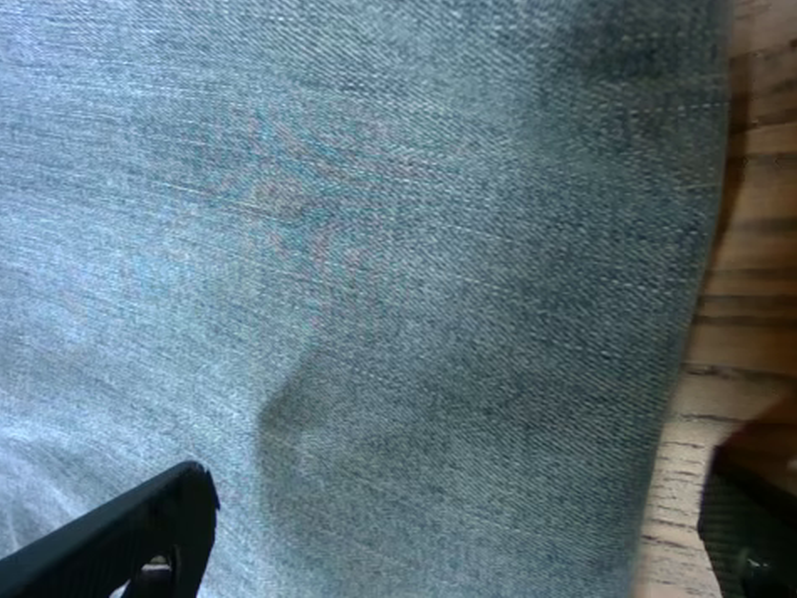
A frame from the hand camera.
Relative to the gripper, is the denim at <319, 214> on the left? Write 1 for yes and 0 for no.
1
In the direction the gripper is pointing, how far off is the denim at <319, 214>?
3.5 cm
